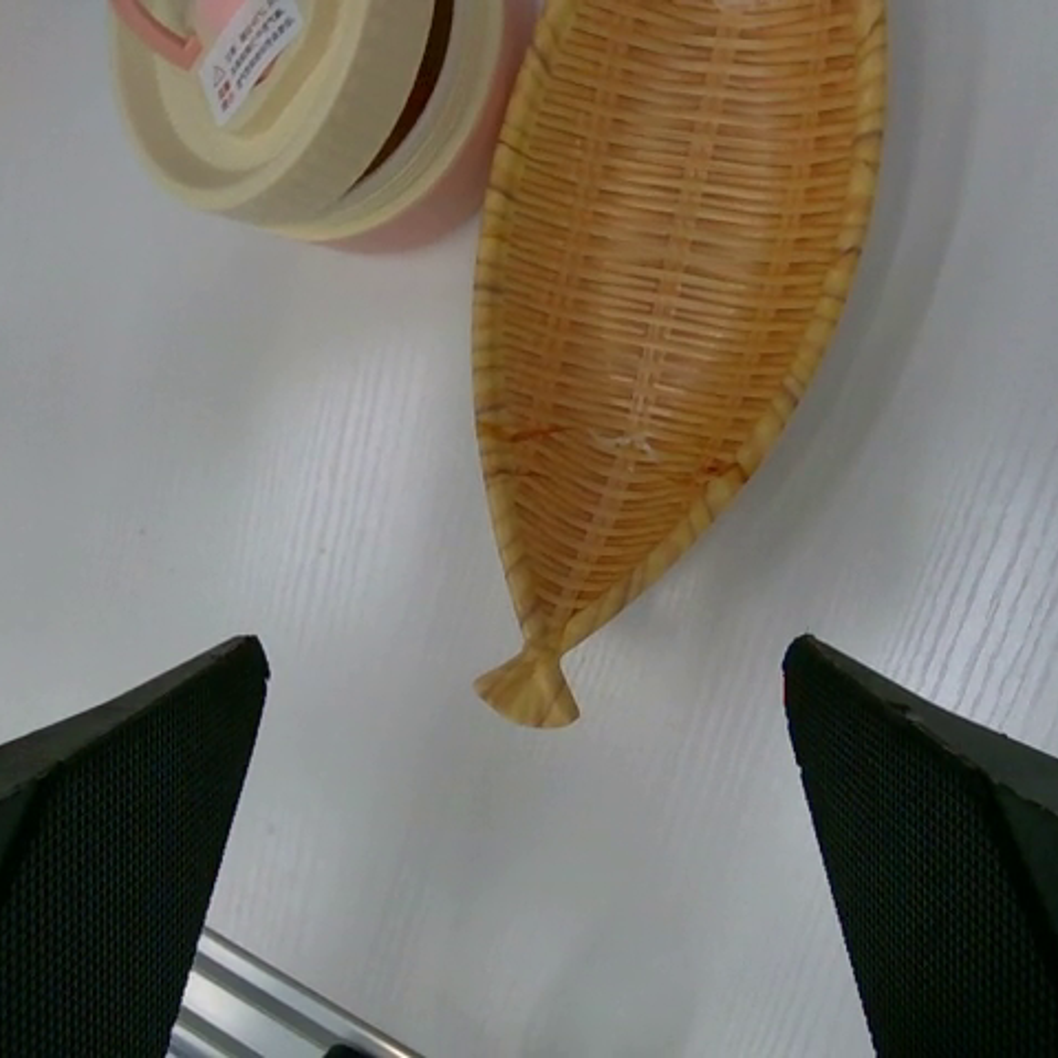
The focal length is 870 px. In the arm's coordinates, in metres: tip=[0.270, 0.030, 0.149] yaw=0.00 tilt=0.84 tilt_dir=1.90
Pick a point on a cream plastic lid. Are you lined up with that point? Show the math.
Cream plastic lid: pixel (272, 166)
Where the gripper would land, going straight down: (639, 582)
Offset right in the image ≈ -0.098 m
Offset up in the image ≈ 0.113 m
Image right, in the arm's axes = (cos(yaw), sin(yaw)) = (cos(0.00), sin(0.00)) = (1.000, 0.000)
Image up, in the arm's axes = (-sin(yaw), cos(yaw)) = (0.000, 1.000)
Move = offset right * image right + offset up * image up = -0.098 * (1.000, 0.000) + 0.113 * (0.000, 1.000) = (-0.098, 0.113) m
New position = tip + move = (0.270, 0.030) + (-0.098, 0.113) = (0.172, 0.143) m
Length of the move = sqrt((-0.098)^2 + 0.113^2) = 0.150 m
Lined up (within 0.02 m)? 0.150 >= 0.02, so no
